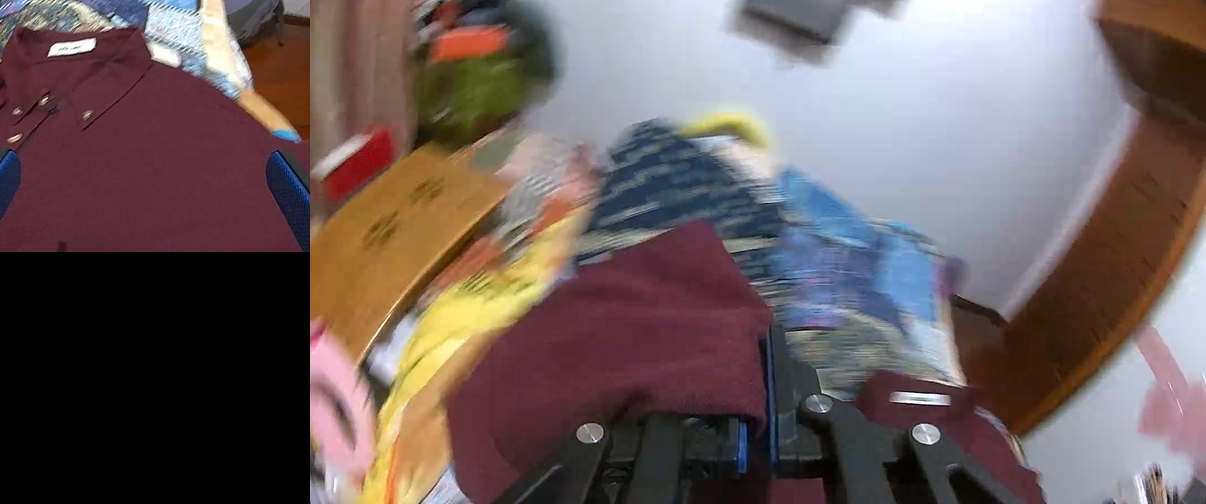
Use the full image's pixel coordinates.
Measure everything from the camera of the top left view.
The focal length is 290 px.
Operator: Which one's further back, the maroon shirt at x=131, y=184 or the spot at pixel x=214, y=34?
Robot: The spot at pixel x=214, y=34
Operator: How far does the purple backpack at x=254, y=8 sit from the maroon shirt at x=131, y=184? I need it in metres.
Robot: 1.343 metres
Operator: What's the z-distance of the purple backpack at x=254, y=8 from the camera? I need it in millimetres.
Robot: 1312 millimetres
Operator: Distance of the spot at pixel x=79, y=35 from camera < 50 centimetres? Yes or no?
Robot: Yes
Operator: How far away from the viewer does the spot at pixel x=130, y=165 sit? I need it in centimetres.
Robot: 25.4 centimetres
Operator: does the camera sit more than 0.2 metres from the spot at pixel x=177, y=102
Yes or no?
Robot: Yes
